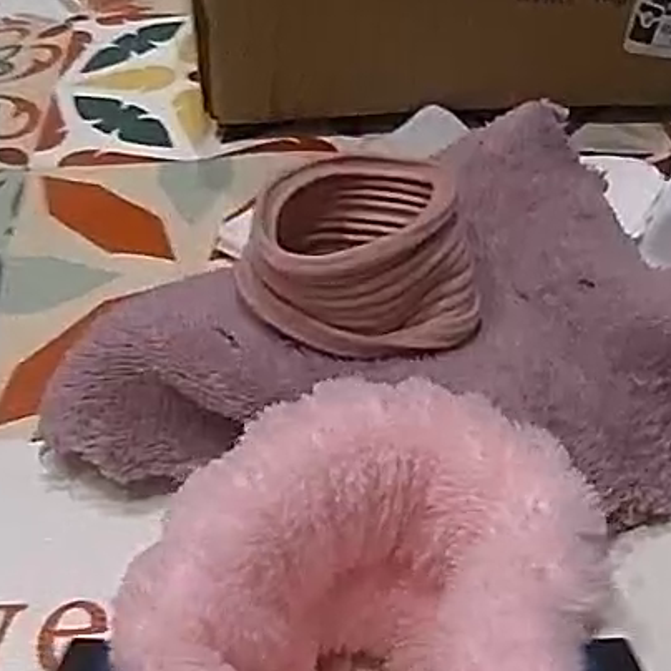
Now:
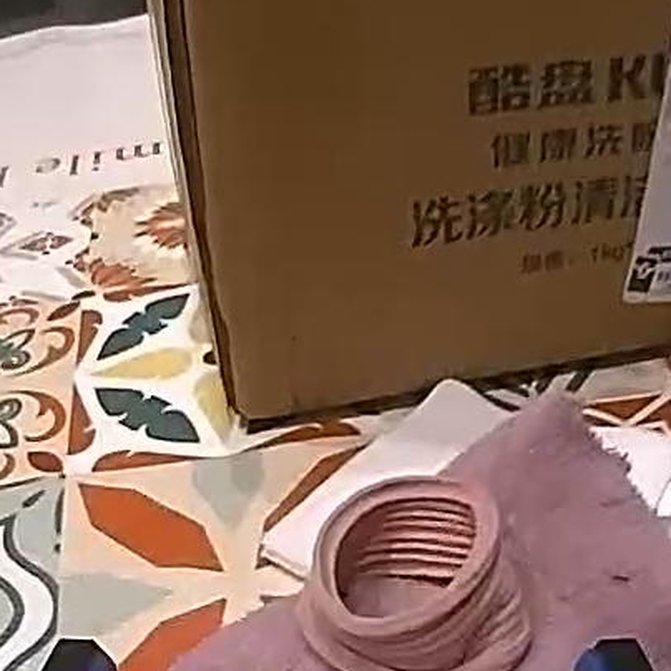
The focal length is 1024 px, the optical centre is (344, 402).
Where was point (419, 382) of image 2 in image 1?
[403, 105]
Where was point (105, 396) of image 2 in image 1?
[83, 103]
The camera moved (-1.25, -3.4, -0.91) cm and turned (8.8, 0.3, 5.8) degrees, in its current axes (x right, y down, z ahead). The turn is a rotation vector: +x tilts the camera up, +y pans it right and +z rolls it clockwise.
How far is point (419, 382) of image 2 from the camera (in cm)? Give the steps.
In image 1: (403, 105)
Lens distortion: too large to triangulate
Depth ≈ 28.8 cm
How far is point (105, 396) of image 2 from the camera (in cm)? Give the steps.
In image 1: (83, 103)
Lens distortion: too large to triangulate
Depth ≈ 30.7 cm
